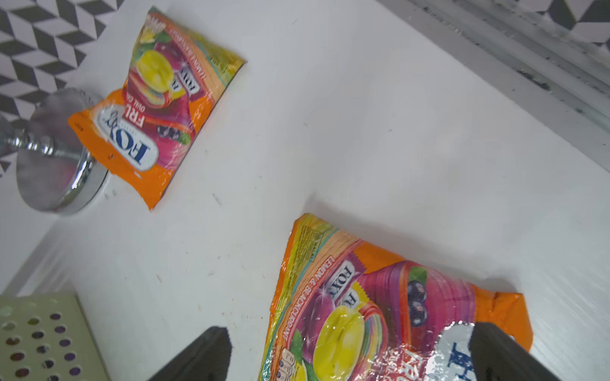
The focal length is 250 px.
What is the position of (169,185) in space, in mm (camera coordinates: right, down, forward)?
(-140, -5, 283)

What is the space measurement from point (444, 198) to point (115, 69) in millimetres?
411

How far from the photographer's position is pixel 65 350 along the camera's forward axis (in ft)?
0.86

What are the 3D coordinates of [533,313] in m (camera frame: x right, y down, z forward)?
(0.143, 0.072, 0.144)

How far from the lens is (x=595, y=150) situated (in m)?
0.15

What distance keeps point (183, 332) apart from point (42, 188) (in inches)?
9.44

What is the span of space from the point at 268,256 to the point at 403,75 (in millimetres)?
182

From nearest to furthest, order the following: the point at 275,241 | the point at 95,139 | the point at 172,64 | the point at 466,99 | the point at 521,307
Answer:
the point at 521,307, the point at 466,99, the point at 275,241, the point at 172,64, the point at 95,139

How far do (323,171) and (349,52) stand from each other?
0.10 m

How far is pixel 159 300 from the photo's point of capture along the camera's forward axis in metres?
0.27

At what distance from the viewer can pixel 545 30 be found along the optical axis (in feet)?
0.61

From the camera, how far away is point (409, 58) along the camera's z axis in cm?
20.0

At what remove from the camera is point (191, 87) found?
25.8 centimetres

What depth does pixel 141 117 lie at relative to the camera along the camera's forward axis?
0.27 metres

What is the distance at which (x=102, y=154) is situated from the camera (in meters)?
0.29

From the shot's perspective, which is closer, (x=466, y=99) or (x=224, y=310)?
(x=466, y=99)

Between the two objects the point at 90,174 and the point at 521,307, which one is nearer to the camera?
the point at 521,307

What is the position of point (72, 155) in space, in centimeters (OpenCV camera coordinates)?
(-26.0, -3.7, 31.7)

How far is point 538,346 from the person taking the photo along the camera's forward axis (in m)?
0.14

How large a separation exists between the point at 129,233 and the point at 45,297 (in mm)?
96

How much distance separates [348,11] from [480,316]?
24.8 cm

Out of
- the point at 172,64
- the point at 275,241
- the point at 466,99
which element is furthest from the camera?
the point at 172,64

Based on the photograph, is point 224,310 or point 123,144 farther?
point 123,144
